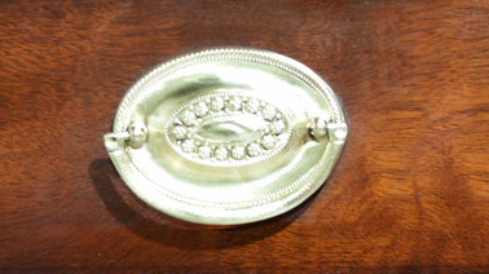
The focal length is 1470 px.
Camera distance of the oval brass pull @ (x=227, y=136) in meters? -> It's about 0.522 metres away.
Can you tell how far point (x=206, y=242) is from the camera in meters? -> It's about 0.531 metres away.
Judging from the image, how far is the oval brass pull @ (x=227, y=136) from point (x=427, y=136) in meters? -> They're about 0.072 metres apart.
